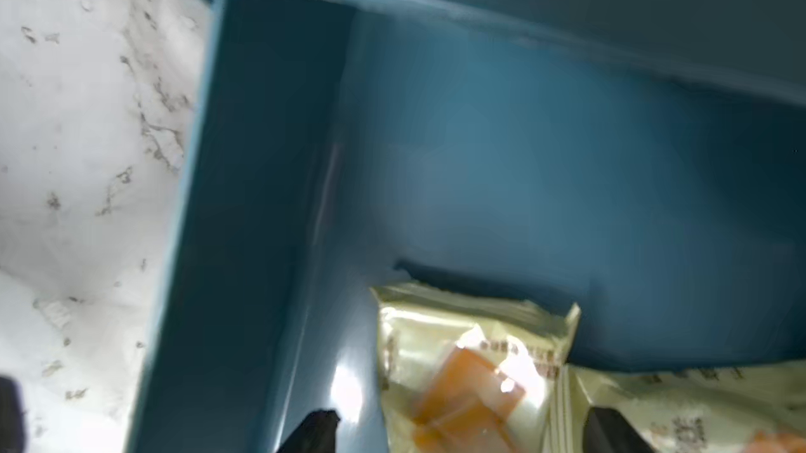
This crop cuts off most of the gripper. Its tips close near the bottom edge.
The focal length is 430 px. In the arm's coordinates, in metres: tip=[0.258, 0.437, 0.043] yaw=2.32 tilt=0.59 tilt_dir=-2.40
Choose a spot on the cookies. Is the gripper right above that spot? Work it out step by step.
Cookies: at (464, 397)
Where the gripper would land: (452, 434)
Error right in the picture ≈ 0.003 m
Error up in the picture ≈ 0.008 m
Picture right, in the arm's axes = (cos(yaw), sin(yaw)) = (cos(2.32), sin(2.32)) = (-0.681, 0.732)
Picture up, in the arm's axes = (-sin(yaw), cos(yaw)) = (-0.732, -0.681)
Move = error right × picture right + error up × picture up = 0.003 × (-0.681, 0.732) + 0.008 × (-0.732, -0.681) = (-0.008, -0.003) m
Target = tip + move = (0.258, 0.437) + (-0.008, -0.003) = (0.250, 0.434) m
Length of the move = √((-0.008)² + (-0.003)²) = 0.009 m
Lined up (within 0.02 m)? 0.009 < 0.02, so yes
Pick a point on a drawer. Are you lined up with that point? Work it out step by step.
Drawer: at (245, 188)
Where the gripper would land: (452, 434)
Error right in the picture ≈ -0.043 m
Error up in the picture ≈ 0.051 m
Picture right, in the arm's axes = (cos(yaw), sin(yaw)) = (cos(2.32), sin(2.32)) = (-0.681, 0.732)
Picture up, in the arm's axes = (-sin(yaw), cos(yaw)) = (-0.732, -0.681)
Move = error right × picture right + error up × picture up = -0.043 × (-0.681, 0.732) + 0.051 × (-0.732, -0.681) = (-0.008, -0.066) m
Target = tip + move = (0.258, 0.437) + (-0.008, -0.066) = (0.250, 0.371) m
Length of the move = √((-0.008)² + (-0.066)²) = 0.066 m
Lined up (within 0.02 m)? 0.066 ≥ 0.02, so no
